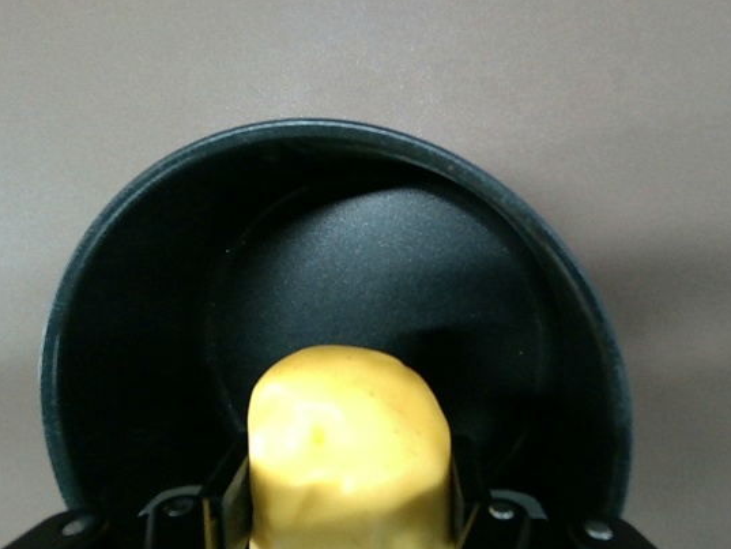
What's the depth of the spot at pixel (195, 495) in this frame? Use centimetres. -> About 12.3 centimetres from the camera.
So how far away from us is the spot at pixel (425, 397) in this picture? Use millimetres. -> It's roughly 150 millimetres from the lens.
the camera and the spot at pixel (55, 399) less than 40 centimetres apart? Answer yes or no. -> yes
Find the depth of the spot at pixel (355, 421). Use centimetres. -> About 13.7 centimetres from the camera.
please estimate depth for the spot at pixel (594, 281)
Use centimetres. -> 20.7 centimetres.
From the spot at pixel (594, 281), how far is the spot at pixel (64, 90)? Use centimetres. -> Roughly 25.0 centimetres in a straight line.
